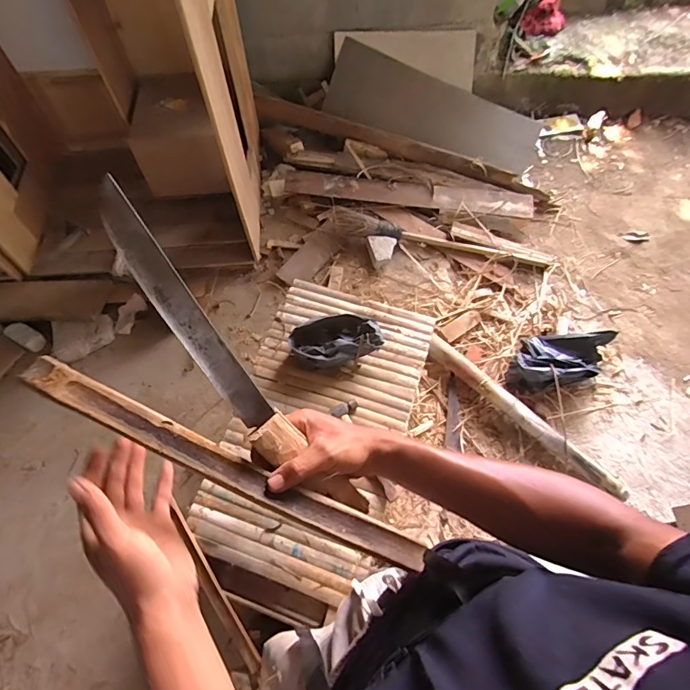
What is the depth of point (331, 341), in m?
1.073
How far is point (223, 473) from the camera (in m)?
0.403
